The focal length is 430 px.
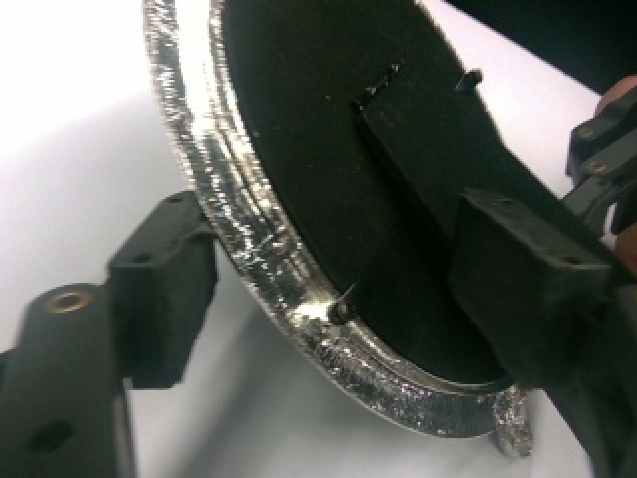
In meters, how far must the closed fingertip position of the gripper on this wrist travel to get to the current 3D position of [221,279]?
0.058

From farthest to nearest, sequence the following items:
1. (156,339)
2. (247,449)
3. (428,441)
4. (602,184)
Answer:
(602,184)
(428,441)
(247,449)
(156,339)

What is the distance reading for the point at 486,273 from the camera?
0.303 ft

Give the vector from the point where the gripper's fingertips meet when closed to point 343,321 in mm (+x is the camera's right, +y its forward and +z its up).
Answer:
(3, -21, -21)

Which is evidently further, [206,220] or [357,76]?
[357,76]

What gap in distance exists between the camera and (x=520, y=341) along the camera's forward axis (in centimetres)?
8.2

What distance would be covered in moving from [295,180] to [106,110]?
0.134 meters

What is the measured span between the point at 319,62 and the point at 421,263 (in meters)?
0.057

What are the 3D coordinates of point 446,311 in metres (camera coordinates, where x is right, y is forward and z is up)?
(0.032, 0.109, -0.018)

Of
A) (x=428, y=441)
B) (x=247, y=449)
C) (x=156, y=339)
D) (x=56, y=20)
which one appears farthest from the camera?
(x=56, y=20)

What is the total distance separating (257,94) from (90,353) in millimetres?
59

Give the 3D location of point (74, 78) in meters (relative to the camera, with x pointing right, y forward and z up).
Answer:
(-0.108, 0.187, 0.071)

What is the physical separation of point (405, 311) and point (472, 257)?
19mm

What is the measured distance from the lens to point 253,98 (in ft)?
0.294

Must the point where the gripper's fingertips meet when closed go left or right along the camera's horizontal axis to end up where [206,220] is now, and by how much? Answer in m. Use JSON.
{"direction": "left", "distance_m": 0.025}

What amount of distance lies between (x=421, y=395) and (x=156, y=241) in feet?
0.213

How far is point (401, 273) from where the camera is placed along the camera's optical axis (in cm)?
10.2

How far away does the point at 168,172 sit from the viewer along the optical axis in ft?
0.567

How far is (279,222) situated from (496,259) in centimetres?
4.5

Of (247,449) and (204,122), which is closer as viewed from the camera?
(204,122)

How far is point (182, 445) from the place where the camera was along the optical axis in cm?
11.3

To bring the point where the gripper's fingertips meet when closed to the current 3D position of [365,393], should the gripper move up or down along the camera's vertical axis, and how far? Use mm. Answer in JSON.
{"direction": "down", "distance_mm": 37}

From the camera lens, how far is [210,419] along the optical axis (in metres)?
0.120

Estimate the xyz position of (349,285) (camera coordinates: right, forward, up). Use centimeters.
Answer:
(0.6, 8.9, -1.0)

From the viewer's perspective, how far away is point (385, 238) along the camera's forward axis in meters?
0.102

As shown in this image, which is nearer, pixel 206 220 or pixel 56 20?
pixel 206 220

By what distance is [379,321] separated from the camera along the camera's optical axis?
92 millimetres
